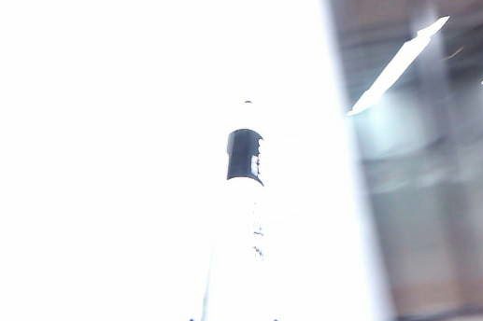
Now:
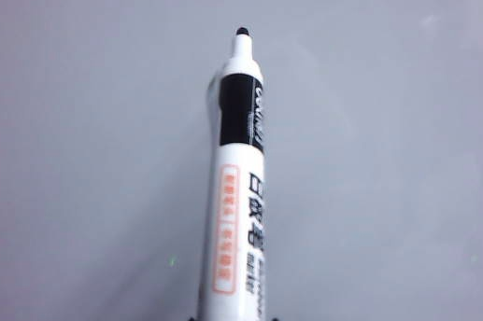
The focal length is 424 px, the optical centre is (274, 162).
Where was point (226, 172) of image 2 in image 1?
moved
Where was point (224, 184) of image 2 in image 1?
moved
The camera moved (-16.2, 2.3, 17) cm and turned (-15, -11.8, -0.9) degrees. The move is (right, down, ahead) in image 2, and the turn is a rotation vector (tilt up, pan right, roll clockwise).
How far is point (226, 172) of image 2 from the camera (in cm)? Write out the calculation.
Same point in image 1: it moved, so can't triangulate
Estimated depth ≈ 10.3 cm
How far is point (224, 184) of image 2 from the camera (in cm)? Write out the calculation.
Same point in image 1: it moved, so can't triangulate
Estimated depth ≈ 10.2 cm
